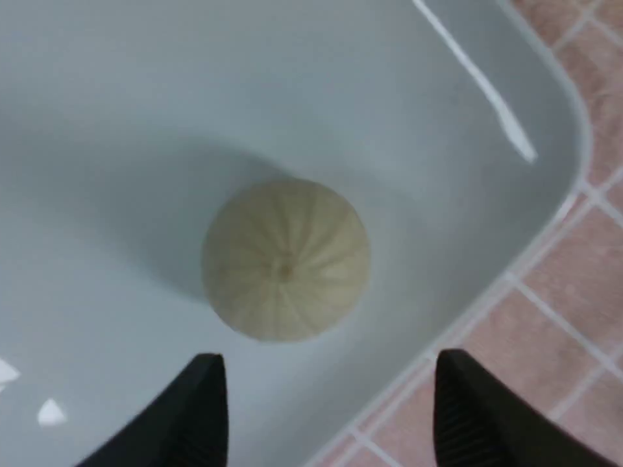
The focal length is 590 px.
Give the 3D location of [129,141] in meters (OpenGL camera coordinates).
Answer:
(-0.064, 0.032, -0.207)

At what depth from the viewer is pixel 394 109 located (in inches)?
8.16

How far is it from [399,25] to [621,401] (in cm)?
16.6

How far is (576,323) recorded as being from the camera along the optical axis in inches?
8.89

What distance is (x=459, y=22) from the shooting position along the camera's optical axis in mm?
205

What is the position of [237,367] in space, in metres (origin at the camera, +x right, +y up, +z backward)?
(-0.028, -0.050, -0.219)

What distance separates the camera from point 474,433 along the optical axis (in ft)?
0.307

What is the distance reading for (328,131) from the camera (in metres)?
0.208

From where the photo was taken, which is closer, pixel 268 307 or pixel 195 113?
pixel 268 307

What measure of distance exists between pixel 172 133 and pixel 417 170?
3.46 inches

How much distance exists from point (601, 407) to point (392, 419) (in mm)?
82

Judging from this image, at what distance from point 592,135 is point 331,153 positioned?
95 millimetres

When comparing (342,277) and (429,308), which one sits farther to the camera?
(429,308)

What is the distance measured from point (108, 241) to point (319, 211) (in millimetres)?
81

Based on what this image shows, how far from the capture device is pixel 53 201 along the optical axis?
0.208m

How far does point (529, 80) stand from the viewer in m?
0.212

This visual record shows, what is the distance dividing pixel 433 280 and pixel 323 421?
0.069 meters

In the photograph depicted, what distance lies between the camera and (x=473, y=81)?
20.8 centimetres

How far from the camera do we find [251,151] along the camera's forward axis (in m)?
0.209

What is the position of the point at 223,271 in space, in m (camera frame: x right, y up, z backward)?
(-0.027, -0.012, -0.178)
